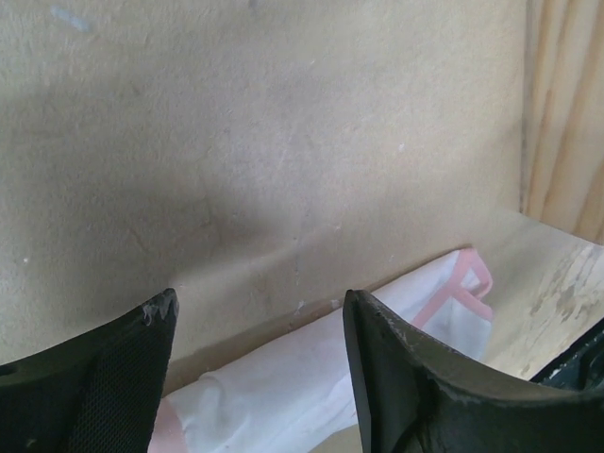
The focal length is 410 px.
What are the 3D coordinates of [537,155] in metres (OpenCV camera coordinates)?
(0.131, -0.040, 0.228)

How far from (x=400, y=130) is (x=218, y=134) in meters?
0.084

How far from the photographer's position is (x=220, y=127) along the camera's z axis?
13.7 cm

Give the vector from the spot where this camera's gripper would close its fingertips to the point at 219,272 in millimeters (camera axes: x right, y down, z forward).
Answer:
(-21, -8, 12)

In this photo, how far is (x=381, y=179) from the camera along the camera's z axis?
18.6 cm

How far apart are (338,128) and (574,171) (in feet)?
0.454

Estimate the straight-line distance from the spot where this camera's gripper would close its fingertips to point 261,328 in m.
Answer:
0.042

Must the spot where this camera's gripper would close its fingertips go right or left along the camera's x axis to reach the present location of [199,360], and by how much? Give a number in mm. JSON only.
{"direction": "left", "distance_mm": 32}

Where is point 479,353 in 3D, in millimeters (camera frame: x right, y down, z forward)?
(112, 80, 257)

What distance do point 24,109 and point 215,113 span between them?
0.054 meters

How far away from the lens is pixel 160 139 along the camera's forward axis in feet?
0.420

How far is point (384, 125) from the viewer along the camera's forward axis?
6.85 inches

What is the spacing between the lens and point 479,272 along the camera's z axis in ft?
0.837

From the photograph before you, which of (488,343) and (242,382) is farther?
(488,343)

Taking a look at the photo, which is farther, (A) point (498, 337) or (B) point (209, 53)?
(A) point (498, 337)

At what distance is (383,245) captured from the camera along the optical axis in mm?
204

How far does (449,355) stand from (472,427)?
0.035 metres

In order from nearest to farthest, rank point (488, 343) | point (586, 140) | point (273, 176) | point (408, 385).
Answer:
1. point (408, 385)
2. point (273, 176)
3. point (586, 140)
4. point (488, 343)

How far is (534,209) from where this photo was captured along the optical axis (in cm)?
24.9

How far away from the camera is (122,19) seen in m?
0.110

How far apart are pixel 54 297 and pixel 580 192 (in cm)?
24.9

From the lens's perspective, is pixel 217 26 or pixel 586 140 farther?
pixel 586 140

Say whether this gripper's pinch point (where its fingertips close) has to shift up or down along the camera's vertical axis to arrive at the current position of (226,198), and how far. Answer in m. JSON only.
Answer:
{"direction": "up", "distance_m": 0.037}

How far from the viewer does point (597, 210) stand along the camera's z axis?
0.704ft

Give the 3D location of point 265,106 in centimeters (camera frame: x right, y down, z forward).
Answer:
(-1.3, -4.2, 14.2)

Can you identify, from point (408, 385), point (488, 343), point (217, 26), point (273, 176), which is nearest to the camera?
point (408, 385)

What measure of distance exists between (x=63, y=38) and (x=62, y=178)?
39 mm
